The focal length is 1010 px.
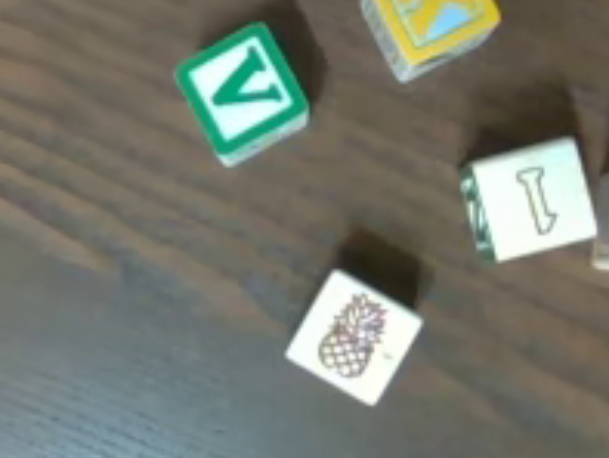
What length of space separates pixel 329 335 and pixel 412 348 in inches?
1.64

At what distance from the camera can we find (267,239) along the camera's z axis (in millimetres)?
323

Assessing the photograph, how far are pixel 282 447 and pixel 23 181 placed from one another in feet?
0.40

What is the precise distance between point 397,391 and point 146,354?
8.1 cm

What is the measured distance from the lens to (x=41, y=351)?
12.67 inches

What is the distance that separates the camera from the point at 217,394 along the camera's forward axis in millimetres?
322

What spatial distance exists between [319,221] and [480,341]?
0.06 metres

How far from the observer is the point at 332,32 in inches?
12.82

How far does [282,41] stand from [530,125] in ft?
0.27

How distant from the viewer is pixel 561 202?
29.3cm

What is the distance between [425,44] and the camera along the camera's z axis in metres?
0.30

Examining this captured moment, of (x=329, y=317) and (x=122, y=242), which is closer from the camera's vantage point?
(x=329, y=317)

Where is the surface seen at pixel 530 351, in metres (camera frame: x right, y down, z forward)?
(0.071, 0.039, 0.322)

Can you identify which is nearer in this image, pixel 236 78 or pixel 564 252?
pixel 236 78

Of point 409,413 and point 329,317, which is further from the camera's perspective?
point 409,413

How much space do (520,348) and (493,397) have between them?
0.02 m

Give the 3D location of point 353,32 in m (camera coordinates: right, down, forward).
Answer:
(0.015, -0.062, 0.326)

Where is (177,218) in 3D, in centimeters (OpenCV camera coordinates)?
(-4.1, -0.3, 32.3)

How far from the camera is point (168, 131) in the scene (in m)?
0.32

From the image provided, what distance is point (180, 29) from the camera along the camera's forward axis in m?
0.33

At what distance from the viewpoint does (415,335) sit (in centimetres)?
29.3
